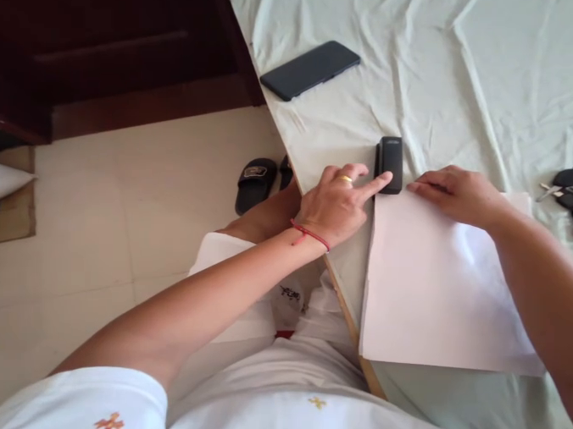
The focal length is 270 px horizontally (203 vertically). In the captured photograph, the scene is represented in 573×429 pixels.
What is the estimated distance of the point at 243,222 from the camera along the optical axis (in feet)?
1.876

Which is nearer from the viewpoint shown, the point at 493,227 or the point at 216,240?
the point at 493,227

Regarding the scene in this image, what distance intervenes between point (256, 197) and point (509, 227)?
73.0cm

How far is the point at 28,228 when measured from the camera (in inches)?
42.69

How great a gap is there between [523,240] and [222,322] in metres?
0.330

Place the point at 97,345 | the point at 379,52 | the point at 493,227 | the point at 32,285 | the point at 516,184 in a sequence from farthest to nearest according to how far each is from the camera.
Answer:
the point at 32,285, the point at 379,52, the point at 516,184, the point at 493,227, the point at 97,345

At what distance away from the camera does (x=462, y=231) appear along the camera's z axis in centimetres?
34.6

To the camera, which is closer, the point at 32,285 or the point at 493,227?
the point at 493,227

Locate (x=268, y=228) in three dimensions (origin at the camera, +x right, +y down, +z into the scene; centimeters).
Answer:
(-3.8, 3.8, 54.6)

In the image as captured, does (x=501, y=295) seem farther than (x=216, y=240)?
No

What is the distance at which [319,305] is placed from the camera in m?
0.488

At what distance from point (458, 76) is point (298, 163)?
33.3 cm

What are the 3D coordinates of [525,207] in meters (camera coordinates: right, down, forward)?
(0.322, -0.013, 0.339)

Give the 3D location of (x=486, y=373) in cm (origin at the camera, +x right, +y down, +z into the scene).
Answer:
(24.2, 25.5, 29.0)

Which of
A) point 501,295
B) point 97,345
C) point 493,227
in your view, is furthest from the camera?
point 501,295

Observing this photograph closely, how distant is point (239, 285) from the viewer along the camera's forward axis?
0.263 m

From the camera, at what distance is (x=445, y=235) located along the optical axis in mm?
343

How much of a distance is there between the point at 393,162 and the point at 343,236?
0.156m

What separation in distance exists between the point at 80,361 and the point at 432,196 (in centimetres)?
41.3

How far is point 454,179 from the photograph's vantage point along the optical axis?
30.8cm

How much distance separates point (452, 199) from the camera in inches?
12.16

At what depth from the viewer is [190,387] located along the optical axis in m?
0.334

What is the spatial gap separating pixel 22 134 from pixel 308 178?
4.401 feet
